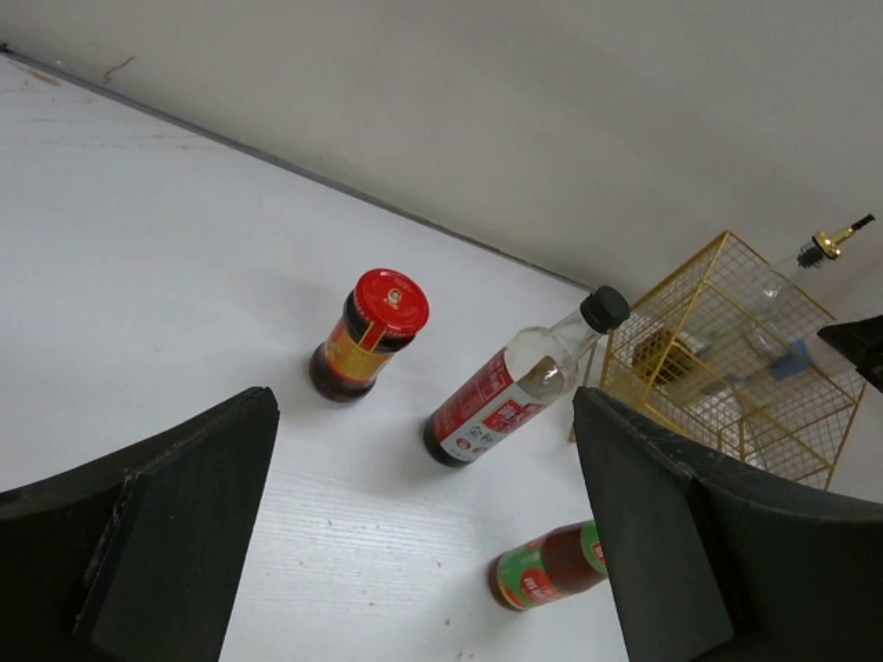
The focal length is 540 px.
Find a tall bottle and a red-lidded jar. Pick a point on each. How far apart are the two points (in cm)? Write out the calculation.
Tall bottle: at (531, 371), depth ≈ 43.0 cm
Red-lidded jar: at (388, 309), depth ≈ 43.5 cm
Gap in the image plane ≈ 12.5 cm
Depth gap = 43.5 − 43.0 = 0.5 cm
Straight-line distance = √(gap in the image plane² + depth gap²) = √(12.5² + 0.5²) = 12.5 cm
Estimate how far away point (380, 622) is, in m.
0.43
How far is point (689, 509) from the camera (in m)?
0.08
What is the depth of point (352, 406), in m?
0.53
